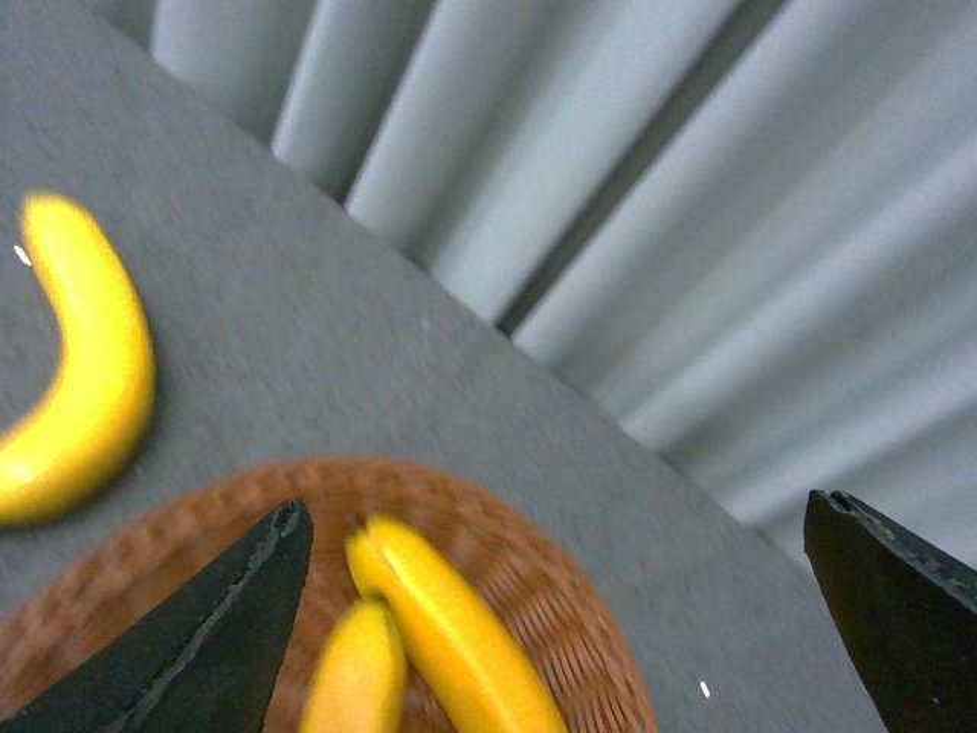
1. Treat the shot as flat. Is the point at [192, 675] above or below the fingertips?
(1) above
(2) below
(2) below
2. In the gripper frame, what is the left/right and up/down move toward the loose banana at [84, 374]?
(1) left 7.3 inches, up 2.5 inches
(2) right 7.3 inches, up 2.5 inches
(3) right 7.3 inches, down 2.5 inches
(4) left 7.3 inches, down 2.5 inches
(4) left 7.3 inches, down 2.5 inches
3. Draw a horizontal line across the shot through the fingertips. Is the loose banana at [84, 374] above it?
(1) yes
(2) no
(1) yes
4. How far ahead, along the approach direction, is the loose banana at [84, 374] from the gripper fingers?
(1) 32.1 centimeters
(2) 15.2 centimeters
(2) 15.2 centimeters
